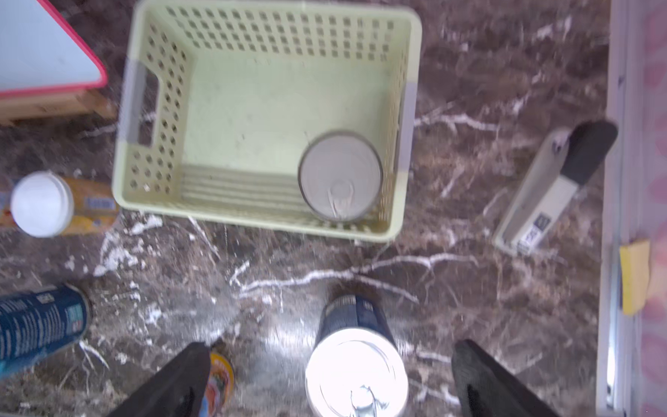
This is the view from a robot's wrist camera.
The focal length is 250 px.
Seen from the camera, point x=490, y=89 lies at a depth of 324 mm.
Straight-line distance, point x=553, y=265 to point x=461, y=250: 109 mm.
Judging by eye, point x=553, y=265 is 312 mm from the camera.
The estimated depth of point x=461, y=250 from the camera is 318 mm.
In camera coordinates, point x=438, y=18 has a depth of 331 mm.
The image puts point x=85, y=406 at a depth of 335 mm.
